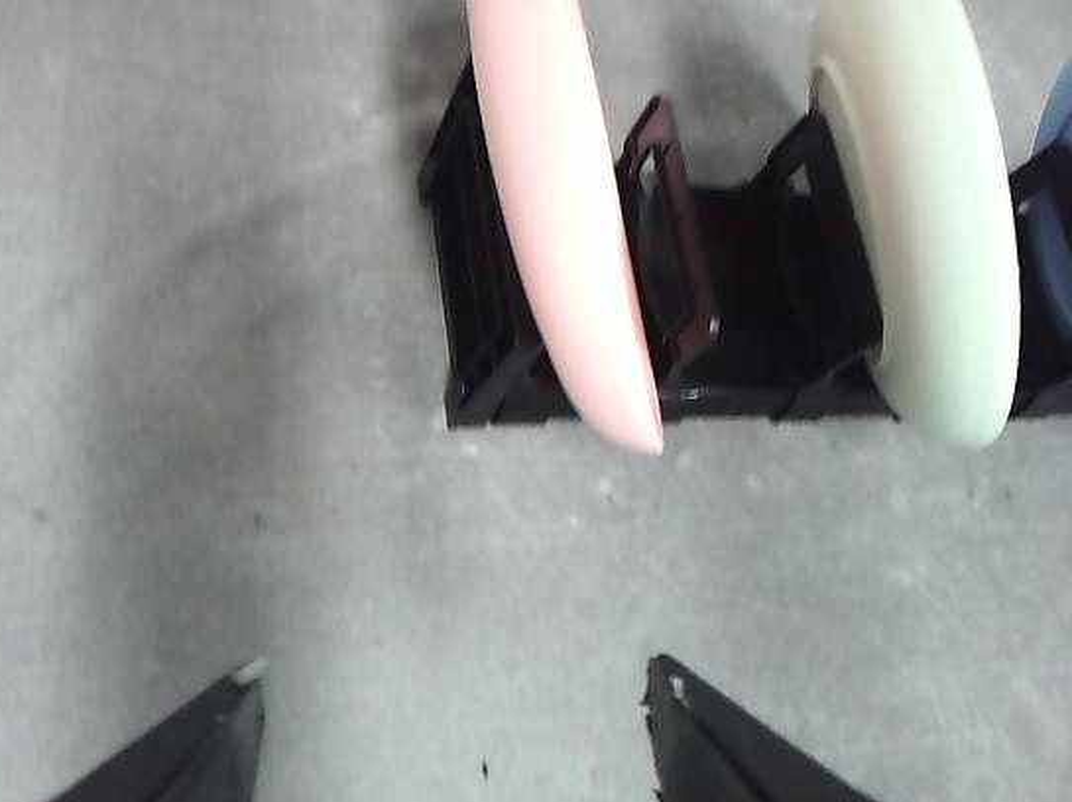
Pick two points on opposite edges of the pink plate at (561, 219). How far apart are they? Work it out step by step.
True size ≈ 3.1 cm
Edges: (509, 237), (621, 215)
Apparent size = √((621 - 509)² + (237 - 215)²) = 114 px
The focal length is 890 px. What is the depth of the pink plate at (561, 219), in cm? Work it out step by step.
Distance from the camera = focal length · true size / apparent size = 890 · 3.1 / 114 = 24.2 cm
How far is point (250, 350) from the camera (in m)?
0.349
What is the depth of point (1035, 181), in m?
0.429
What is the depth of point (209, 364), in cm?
34.3
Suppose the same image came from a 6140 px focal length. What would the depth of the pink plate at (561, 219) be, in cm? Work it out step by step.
Distance from the camera = focal length · true size / apparent size = 6140 · 3.1 / 114 = 167.0 cm
